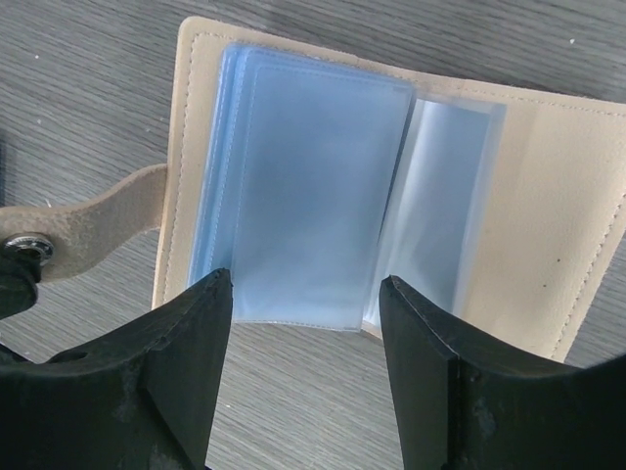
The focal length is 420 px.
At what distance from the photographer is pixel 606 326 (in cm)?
15.4

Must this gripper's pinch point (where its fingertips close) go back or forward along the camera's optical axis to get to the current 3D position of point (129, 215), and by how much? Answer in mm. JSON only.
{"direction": "back", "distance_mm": 33}

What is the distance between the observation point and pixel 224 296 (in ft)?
0.45

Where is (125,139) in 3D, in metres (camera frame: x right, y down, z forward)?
(-0.087, -0.044, 0.196)

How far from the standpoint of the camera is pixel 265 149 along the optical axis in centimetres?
13.9

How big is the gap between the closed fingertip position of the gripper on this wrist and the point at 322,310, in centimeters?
2.5

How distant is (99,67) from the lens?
0.626ft

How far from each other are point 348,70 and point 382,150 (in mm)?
29

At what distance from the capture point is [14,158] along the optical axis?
22.1cm

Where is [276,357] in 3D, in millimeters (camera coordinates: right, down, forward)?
(-18, 59, 202)

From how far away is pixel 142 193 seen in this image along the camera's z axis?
0.12 metres

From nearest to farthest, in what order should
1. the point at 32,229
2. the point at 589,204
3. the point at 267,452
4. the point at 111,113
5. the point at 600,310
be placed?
1. the point at 32,229
2. the point at 589,204
3. the point at 600,310
4. the point at 111,113
5. the point at 267,452

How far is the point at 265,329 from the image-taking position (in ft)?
0.66

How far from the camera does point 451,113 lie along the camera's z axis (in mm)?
145

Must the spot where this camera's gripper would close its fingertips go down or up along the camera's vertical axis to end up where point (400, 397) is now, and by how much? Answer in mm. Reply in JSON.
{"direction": "down", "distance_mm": 27}

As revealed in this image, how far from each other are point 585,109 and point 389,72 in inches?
2.50

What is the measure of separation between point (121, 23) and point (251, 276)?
126mm

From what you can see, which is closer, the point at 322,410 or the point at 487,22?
the point at 487,22

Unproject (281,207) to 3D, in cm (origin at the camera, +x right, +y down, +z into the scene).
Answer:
(-1.1, -1.0, 14.7)

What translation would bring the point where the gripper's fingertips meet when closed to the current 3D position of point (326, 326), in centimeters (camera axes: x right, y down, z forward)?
(0.8, 2.0, 2.5)

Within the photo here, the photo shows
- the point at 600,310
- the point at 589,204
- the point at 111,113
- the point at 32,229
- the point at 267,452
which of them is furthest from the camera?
the point at 267,452

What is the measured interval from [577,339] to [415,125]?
101mm

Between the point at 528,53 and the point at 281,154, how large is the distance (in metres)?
0.09

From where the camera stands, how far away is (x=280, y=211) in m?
0.15

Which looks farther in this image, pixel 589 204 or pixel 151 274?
pixel 151 274

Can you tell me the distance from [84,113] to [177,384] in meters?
0.16
